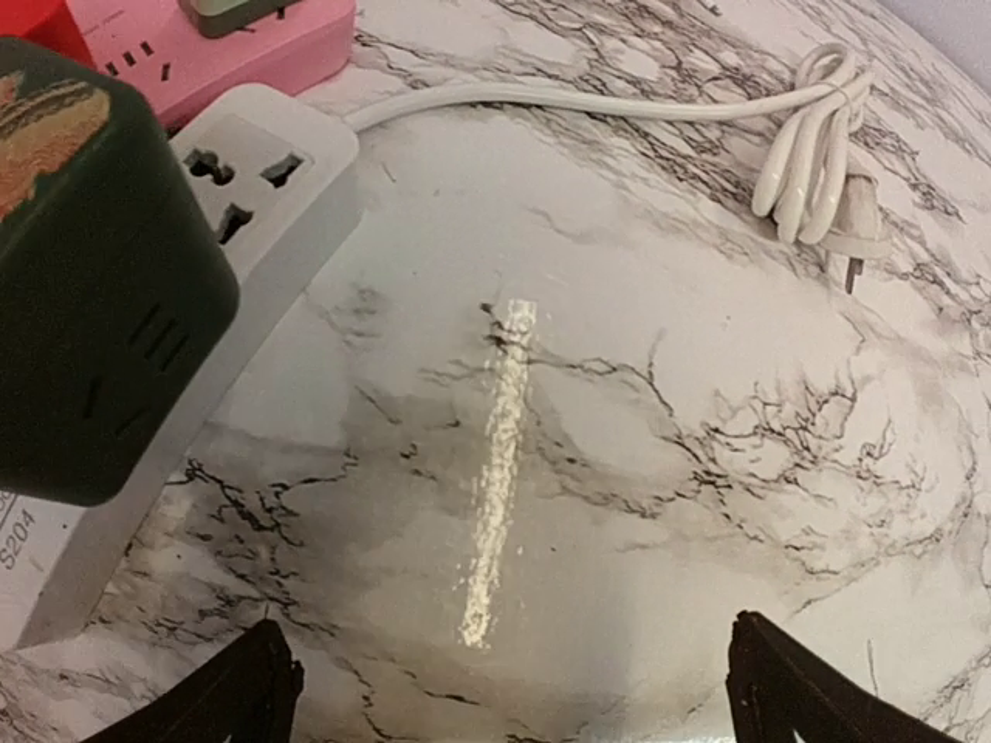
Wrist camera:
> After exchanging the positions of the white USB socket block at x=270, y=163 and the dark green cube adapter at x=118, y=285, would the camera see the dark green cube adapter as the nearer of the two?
no
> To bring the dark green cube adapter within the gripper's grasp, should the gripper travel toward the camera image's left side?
yes
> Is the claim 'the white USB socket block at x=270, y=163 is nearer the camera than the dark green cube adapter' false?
yes
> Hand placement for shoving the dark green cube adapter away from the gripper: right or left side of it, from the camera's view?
right
